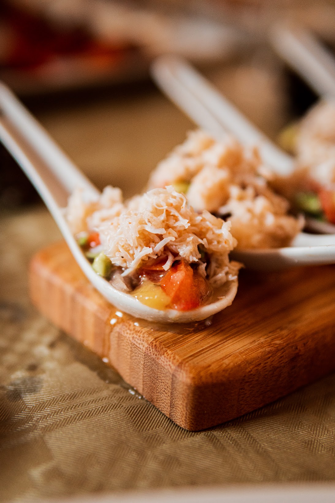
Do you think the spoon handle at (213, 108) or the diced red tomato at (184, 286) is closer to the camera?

It's the diced red tomato.

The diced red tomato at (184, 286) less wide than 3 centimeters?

yes

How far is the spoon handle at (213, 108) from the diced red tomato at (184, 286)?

About 12.7 centimeters.

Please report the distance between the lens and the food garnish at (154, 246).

The food garnish at (154, 246) sits about 18.0 centimeters away.

